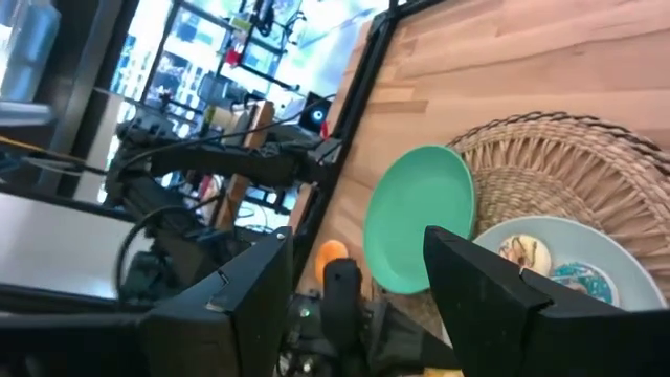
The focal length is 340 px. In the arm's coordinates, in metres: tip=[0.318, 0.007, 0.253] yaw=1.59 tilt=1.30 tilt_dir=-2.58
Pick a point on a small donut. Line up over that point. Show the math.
Small donut: at (521, 249)
Spot straight below the gripper: right of the picture
Error right in the picture ≈ -0.088 m
Error up in the picture ≈ 0.084 m
Picture right, in the arm's axes = (cos(yaw), sin(yaw)) = (cos(1.59), sin(1.59)) = (-0.019, 1.000)
Picture up, in the arm's axes = (-sin(yaw), cos(yaw)) = (-1.000, -0.019)
Move = error right × picture right + error up × picture up = -0.088 × (-0.019, 1.000) + 0.084 × (-1.000, -0.019) = (-0.082, -0.090) m
Goal = tip + move = (0.318, 0.007) + (-0.082, -0.090) = (0.236, -0.083) m
Distance to move = √((-0.082)² + (-0.090)²) = 0.122 m
Lined up to begin with (within 0.02 m)? 0.122 ≥ 0.02, so no
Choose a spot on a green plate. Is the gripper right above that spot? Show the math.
Green plate: at (424, 190)
Spot straight below the gripper: right of the picture
Error right in the picture ≈ -0.201 m
Error up in the picture ≈ 0.220 m
Picture right, in the arm's axes = (cos(yaw), sin(yaw)) = (cos(1.59), sin(1.59)) = (-0.019, 1.000)
Picture up, in the arm's axes = (-sin(yaw), cos(yaw)) = (-1.000, -0.019)
Move = error right × picture right + error up × picture up = -0.201 × (-0.019, 1.000) + 0.220 × (-1.000, -0.019) = (-0.216, -0.205) m
Goal = tip + move = (0.318, 0.007) + (-0.216, -0.205) = (0.102, -0.198) m
Distance to move = √((-0.216)² + (-0.205)²) = 0.298 m
Lined up (within 0.02 m)? 0.298 ≥ 0.02, so no
